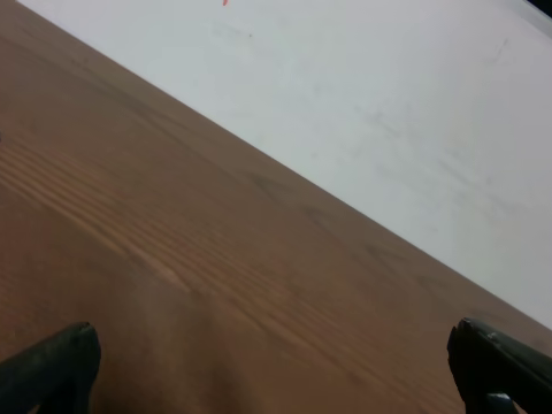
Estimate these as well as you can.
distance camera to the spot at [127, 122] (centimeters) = 47.2
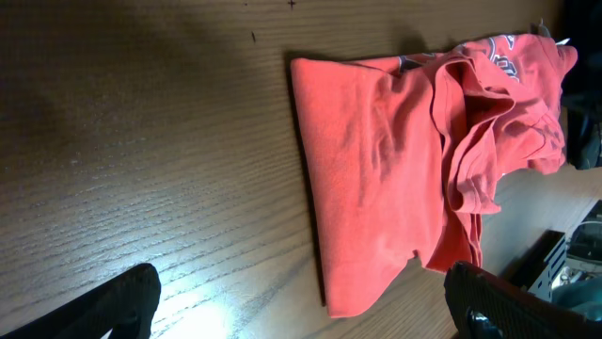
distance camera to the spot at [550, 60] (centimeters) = 37.8
